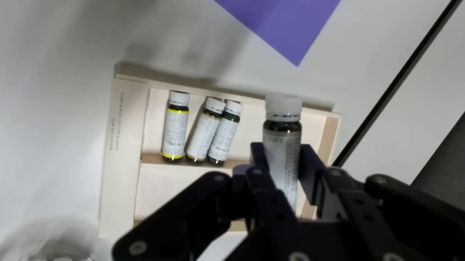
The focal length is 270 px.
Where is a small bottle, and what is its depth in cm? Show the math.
Position in the image: (283, 136)
Opposite edges: (264, 152), (299, 154)
Apparent size = √((299 − 264)² + (154 − 152)²) = 35 px
Physical size ≈ 2.1 cm
Depth = focal length × physical size / apparent size = 270 × 2.1 / 35 = 16.2 cm
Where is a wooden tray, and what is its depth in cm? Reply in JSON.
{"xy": [121, 159], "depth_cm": 28.2}
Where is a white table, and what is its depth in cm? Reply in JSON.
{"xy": [62, 108], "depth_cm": 27.8}
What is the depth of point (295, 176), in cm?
16.0
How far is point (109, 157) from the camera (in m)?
0.278
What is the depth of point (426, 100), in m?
0.437
